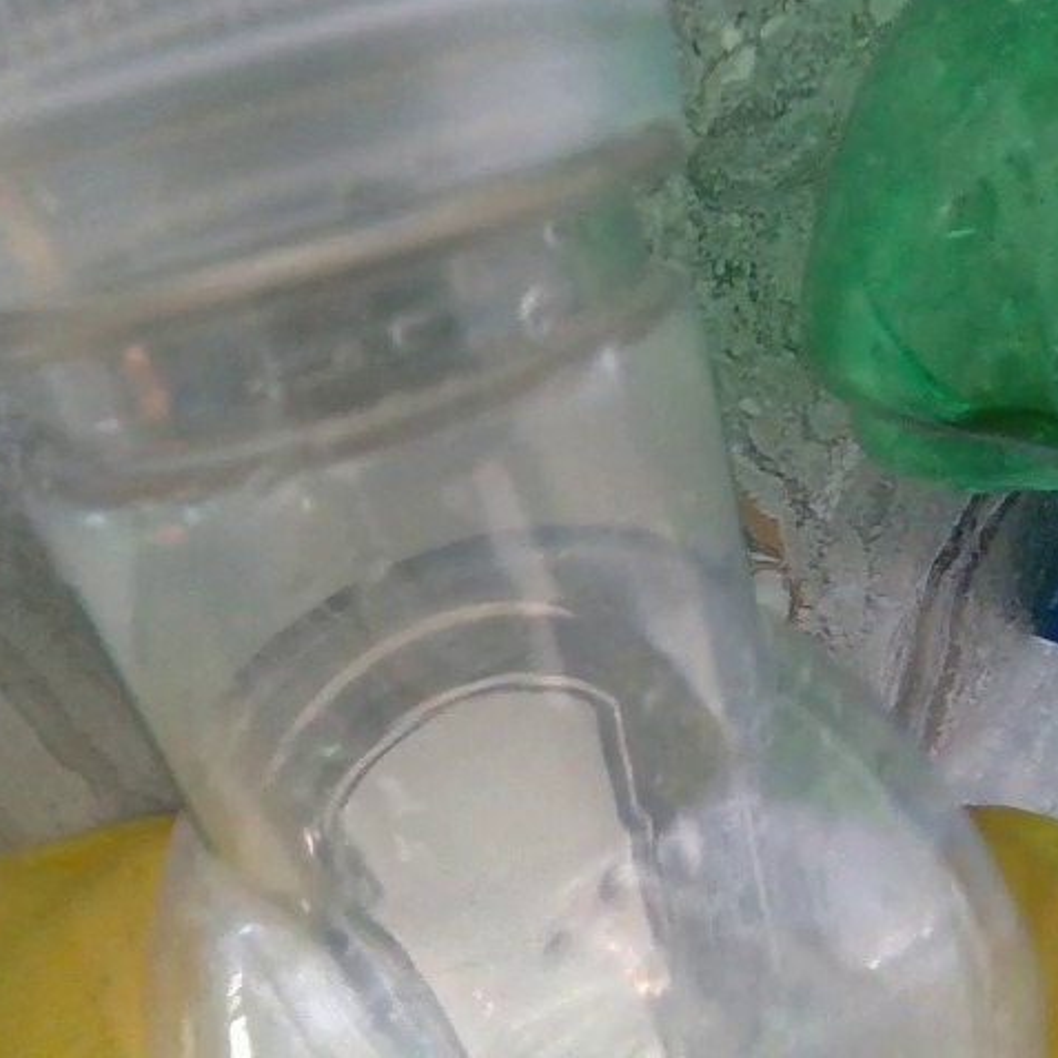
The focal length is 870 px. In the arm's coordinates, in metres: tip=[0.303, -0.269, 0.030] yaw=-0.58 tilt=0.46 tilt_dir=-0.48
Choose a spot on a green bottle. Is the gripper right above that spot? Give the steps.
Green bottle: pixel (1028, 293)
Where the gripper would land: (566, 854)
Error right in the image ≈ 0.015 m
Error up in the image ≈ 0.061 m
Image right, in the arm's axes = (cos(yaw), sin(yaw)) = (cos(-0.58), sin(-0.58)) = (0.836, -0.548)
Image up, in the arm's axes = (-sin(yaw), cos(yaw)) = (0.548, 0.836)
Move = error right × image right + error up × image up = 0.015 × (0.836, -0.548) + 0.061 × (0.548, 0.836) = (0.046, 0.043) m
Target = tip + move = (0.303, -0.269) + (0.046, 0.043) = (0.349, -0.226) m
Length of the move = √(0.046² + 0.043²) = 0.063 m
Lined up (within 0.02 m)? 0.063 ≥ 0.02, so no
